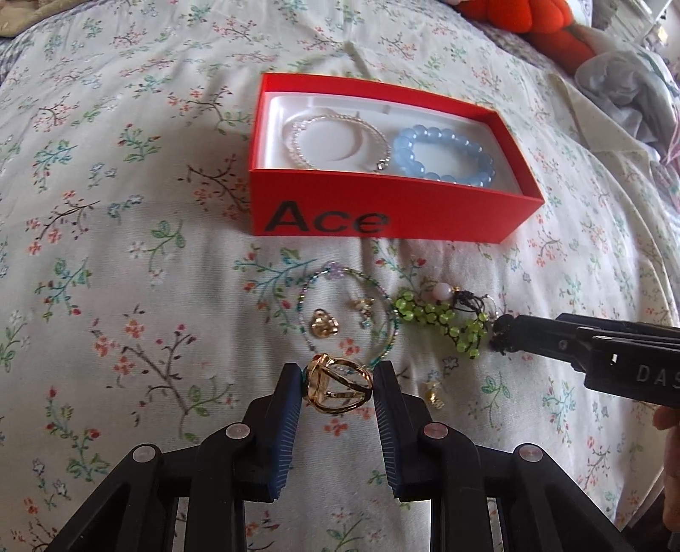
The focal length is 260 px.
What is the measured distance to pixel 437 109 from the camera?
0.654 ft

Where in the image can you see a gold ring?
(338, 389)

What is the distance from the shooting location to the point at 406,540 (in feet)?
0.40

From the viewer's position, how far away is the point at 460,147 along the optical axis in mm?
194

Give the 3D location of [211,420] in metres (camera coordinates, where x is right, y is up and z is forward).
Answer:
(-0.063, -0.065, 0.131)

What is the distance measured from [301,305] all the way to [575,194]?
0.36 m

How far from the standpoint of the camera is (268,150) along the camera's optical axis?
159 millimetres

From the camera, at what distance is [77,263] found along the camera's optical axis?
0.444ft

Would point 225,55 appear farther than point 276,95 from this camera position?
Yes

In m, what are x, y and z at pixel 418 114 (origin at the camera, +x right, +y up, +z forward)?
(0.057, 0.125, 0.197)

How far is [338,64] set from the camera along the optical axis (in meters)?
0.28

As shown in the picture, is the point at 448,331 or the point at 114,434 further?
the point at 448,331

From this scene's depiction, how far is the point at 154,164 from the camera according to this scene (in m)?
0.17

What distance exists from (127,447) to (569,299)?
333 millimetres

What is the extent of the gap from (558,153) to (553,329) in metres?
0.34

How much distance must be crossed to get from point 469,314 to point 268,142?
159 mm

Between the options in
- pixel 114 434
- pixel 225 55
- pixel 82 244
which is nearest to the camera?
pixel 114 434

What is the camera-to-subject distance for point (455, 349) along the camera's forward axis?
17.7 centimetres

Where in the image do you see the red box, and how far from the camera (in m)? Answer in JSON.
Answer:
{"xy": [383, 212], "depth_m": 0.172}
